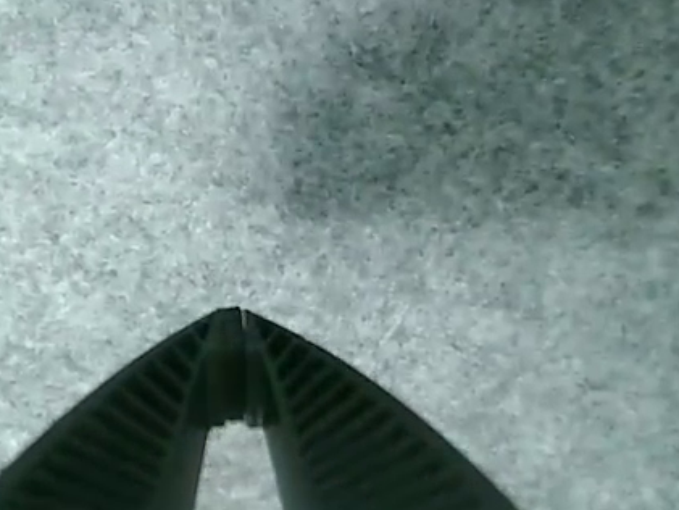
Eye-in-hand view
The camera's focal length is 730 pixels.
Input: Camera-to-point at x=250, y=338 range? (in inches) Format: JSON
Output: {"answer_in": 4.8}
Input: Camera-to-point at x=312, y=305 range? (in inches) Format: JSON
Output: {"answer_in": 6.1}
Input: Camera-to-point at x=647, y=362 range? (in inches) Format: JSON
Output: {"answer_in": 6.6}
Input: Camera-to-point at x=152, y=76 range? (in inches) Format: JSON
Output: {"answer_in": 5.2}
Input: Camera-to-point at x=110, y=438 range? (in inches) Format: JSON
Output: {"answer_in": 3.8}
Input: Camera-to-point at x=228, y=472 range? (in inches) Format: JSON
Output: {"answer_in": 6.8}
